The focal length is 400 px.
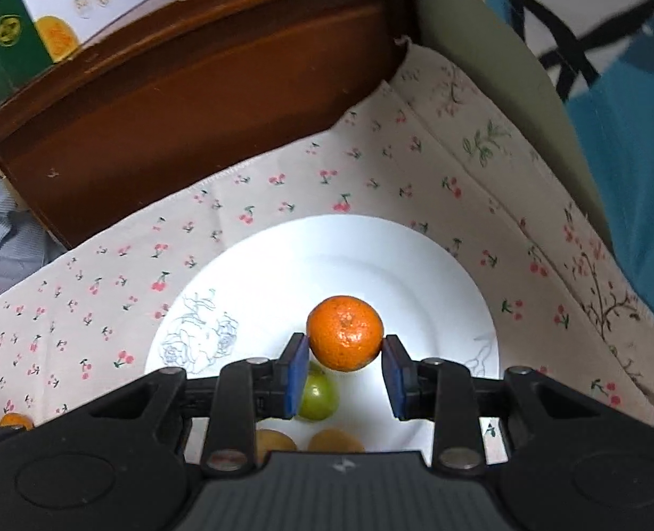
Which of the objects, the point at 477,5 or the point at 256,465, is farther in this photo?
the point at 477,5

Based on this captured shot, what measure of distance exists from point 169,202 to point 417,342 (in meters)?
0.263

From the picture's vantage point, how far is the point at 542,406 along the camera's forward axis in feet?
0.223

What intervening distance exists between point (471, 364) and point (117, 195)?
382 mm

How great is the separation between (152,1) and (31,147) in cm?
19.8

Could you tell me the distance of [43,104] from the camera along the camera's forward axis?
0.896 feet

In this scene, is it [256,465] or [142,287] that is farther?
[142,287]

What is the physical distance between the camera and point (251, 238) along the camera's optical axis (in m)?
0.277

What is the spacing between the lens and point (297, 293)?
0.251 metres

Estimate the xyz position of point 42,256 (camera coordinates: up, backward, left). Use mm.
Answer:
(10, -579, 511)

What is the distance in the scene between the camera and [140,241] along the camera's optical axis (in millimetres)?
329

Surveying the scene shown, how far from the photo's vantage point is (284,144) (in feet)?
1.219

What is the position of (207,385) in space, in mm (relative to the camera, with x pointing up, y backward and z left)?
(-30, -94, 30)

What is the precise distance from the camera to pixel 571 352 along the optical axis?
6.69 inches

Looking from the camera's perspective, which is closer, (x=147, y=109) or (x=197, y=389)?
(x=197, y=389)

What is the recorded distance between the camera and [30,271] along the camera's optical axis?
556 millimetres

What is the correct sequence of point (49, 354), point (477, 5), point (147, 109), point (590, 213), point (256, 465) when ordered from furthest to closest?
point (147, 109) → point (49, 354) → point (477, 5) → point (590, 213) → point (256, 465)

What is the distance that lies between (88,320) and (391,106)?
31.0cm

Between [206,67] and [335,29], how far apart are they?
11.4cm

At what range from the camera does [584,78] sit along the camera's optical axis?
0.110 metres

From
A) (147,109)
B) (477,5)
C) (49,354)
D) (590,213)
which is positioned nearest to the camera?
(590,213)

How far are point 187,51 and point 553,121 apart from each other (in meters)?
0.282

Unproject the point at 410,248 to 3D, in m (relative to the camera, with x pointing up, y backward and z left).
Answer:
(0.010, -0.237, -0.050)
